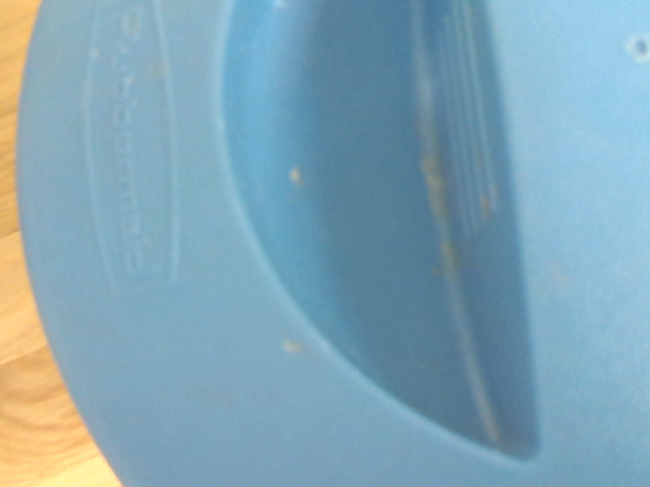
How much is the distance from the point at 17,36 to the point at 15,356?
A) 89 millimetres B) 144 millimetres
B

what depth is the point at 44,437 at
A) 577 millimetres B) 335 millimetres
B

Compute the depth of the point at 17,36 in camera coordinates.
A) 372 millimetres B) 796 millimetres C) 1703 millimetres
A

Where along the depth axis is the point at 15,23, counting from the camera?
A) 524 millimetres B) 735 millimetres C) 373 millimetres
C

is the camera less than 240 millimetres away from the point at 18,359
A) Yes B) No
B

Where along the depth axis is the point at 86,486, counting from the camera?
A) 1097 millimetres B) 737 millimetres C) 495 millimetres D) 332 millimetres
D

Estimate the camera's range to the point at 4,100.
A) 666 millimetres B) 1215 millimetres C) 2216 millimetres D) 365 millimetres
D

